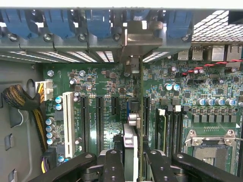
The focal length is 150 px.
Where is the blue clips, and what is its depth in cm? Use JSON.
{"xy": [99, 22], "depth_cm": 7.4}
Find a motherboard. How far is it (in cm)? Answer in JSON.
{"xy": [212, 87], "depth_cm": 20.3}
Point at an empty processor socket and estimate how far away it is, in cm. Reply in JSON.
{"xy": [210, 145], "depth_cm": 21.0}
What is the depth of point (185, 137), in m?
0.209
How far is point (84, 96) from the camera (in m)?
0.197
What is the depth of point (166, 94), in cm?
20.2
